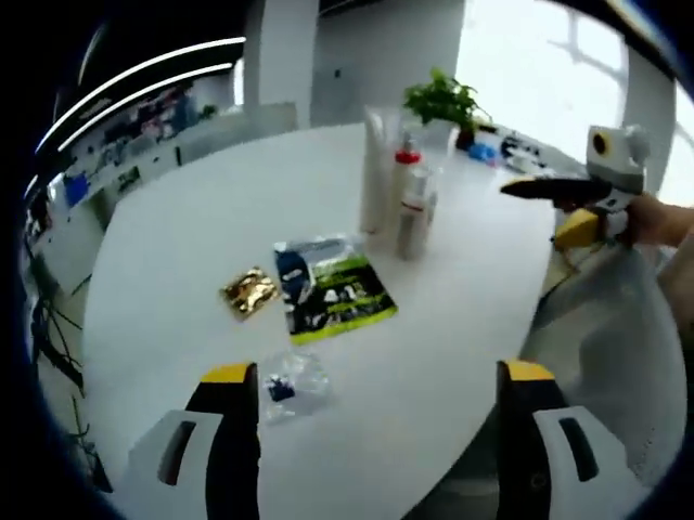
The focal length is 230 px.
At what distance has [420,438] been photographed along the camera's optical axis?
151 millimetres

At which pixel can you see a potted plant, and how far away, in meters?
[442, 101], 0.774 meters

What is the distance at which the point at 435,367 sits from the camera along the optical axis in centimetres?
20.2

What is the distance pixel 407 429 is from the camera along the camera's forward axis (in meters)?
0.157

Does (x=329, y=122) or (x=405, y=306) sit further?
(x=329, y=122)

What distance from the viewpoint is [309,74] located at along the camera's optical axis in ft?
6.478

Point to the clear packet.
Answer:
(291, 384)

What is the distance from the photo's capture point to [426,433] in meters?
0.154

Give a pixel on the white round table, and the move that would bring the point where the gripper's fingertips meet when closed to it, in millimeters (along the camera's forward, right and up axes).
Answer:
[195, 217], offset (241, -354, 152)

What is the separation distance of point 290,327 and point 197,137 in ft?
3.805

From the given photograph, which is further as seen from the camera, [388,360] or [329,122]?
[329,122]

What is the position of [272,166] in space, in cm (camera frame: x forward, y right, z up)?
(56.6, -27.3, 28.4)

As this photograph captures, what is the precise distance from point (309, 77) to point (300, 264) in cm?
293.1

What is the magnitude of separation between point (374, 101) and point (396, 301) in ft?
9.297

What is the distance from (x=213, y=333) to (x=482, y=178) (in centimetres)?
76.8

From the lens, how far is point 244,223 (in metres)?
0.351

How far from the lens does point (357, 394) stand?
0.587 ft

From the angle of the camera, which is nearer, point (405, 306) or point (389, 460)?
point (389, 460)

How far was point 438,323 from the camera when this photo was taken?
240 millimetres

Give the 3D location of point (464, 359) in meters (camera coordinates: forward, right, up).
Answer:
(0.208, 0.097, -0.095)
